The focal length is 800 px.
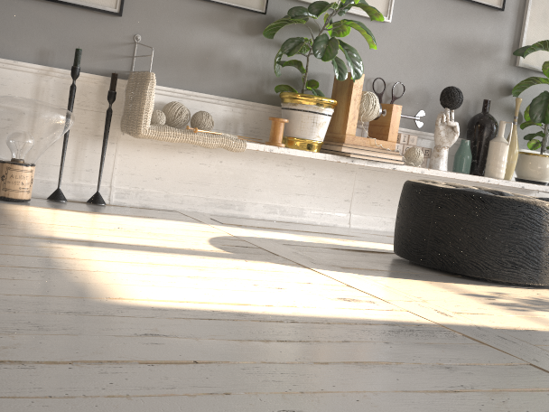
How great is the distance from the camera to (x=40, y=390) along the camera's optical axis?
47.4 inches

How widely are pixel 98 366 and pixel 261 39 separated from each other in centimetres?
296

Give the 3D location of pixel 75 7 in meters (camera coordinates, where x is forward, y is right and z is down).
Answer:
(3.65, -0.92, -0.91)

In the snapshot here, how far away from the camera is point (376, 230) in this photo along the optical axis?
4.52 metres

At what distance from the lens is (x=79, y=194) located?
3768mm

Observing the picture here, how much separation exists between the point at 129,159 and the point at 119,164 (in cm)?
6

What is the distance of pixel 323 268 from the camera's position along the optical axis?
280cm

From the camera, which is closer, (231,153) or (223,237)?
(223,237)

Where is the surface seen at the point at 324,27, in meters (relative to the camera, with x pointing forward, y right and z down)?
(3.93, 0.25, -0.89)

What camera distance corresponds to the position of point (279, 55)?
13.1 ft

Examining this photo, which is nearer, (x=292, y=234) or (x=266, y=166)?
(x=292, y=234)

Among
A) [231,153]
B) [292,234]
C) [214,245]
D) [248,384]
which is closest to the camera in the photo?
[248,384]

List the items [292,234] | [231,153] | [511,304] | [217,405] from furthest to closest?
[231,153]
[292,234]
[511,304]
[217,405]

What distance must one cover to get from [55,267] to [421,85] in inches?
117

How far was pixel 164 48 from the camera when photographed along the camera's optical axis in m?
3.87

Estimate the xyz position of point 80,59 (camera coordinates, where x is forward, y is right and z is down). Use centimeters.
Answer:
(356, -87, -66)

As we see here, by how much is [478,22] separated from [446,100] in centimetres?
62

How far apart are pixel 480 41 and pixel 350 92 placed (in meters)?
1.14

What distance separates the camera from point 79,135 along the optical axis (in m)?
3.74

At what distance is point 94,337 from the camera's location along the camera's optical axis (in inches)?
59.7

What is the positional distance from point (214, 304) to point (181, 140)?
70.2 inches

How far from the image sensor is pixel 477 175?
15.1 ft

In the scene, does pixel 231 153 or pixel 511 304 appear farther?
pixel 231 153
